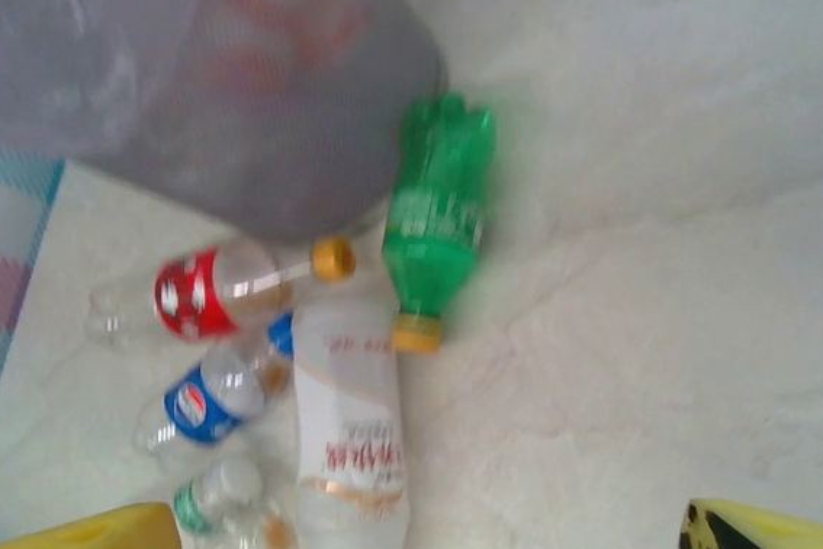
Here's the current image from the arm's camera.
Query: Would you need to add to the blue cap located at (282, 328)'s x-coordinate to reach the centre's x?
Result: yes
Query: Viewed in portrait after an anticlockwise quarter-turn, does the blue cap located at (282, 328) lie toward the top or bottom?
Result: bottom
